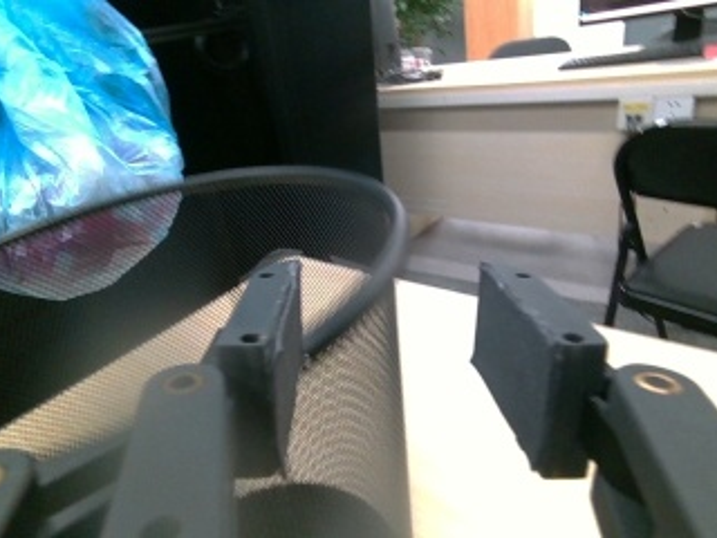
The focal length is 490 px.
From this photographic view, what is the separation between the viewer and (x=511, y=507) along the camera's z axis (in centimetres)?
36.6

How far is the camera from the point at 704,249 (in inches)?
41.77

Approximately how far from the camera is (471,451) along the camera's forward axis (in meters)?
0.418

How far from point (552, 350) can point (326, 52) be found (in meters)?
1.634

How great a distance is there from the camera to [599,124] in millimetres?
1455

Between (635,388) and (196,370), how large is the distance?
0.061 meters

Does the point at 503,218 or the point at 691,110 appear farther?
the point at 503,218

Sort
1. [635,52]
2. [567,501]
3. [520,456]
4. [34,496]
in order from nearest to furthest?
[34,496] < [567,501] < [520,456] < [635,52]

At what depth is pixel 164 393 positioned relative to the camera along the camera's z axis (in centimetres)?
6.4

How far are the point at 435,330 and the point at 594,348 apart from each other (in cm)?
51.1

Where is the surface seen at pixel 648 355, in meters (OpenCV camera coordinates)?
(0.286, 0.085, 0.486)

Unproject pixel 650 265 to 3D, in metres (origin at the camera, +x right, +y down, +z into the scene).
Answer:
(0.621, -0.007, 1.047)

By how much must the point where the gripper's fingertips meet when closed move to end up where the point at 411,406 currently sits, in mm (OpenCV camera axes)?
(45, 127, 362)

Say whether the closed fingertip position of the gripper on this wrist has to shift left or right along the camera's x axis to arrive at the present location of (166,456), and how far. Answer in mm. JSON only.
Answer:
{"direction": "left", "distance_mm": 27}

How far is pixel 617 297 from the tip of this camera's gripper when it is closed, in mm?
1067

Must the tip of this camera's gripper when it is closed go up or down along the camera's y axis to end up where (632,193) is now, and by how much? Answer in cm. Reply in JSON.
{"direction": "up", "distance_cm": 15.4}

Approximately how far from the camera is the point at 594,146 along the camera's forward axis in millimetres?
1496

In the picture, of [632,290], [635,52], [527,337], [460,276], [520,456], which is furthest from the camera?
[460,276]

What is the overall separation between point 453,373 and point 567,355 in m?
0.449

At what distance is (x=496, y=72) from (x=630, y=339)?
154.4 centimetres

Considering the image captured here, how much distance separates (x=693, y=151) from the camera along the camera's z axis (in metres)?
0.796

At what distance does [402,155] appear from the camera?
1937 mm

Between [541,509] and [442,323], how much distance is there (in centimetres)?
25.6

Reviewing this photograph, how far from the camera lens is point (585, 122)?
1.474 meters

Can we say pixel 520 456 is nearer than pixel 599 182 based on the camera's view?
Yes

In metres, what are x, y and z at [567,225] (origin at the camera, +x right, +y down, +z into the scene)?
(0.713, -0.149, 1.675)
